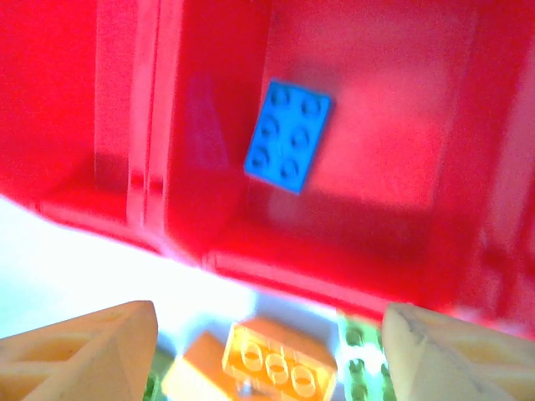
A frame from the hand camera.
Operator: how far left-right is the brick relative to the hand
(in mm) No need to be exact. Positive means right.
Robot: 9
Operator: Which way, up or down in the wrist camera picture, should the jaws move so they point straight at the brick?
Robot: up
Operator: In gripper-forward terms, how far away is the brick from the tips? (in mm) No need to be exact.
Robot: 91
